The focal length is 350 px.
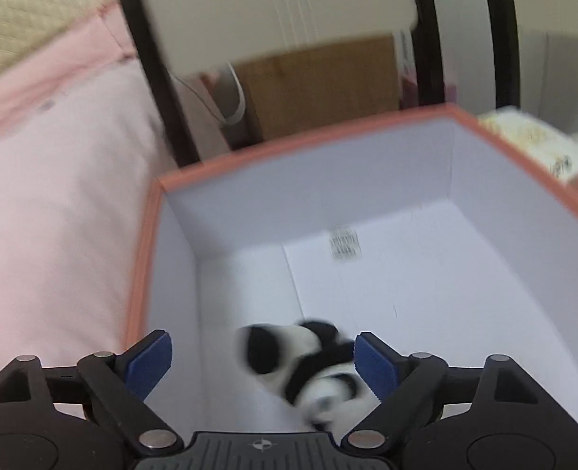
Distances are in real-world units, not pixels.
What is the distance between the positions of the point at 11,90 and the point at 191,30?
1.967ft

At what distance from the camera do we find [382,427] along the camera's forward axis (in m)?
0.063

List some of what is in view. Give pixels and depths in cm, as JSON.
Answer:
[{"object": "blurred panda plush", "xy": [302, 369], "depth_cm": 19.8}, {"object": "pink box", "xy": [515, 156], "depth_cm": 24.5}]

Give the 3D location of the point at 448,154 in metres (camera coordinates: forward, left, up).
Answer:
(0.340, -0.168, 0.086)

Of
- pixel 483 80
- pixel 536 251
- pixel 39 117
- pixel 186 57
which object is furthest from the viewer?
pixel 483 80

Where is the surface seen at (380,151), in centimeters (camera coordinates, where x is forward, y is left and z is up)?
(33.2, -9.0, 8.2)

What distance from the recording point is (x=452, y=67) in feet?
3.274

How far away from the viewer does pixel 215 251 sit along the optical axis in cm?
36.7

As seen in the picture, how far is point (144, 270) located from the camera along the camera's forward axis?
0.712 feet

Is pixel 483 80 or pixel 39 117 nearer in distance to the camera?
pixel 39 117

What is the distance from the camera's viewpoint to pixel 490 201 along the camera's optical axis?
0.982 feet

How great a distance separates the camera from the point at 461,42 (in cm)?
89.6

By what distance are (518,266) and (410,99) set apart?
3.268 ft

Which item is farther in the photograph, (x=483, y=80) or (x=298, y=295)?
(x=483, y=80)

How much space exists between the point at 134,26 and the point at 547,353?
487mm

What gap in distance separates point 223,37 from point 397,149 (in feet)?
0.703

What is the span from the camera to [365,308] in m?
0.295

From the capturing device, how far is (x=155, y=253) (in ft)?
0.820
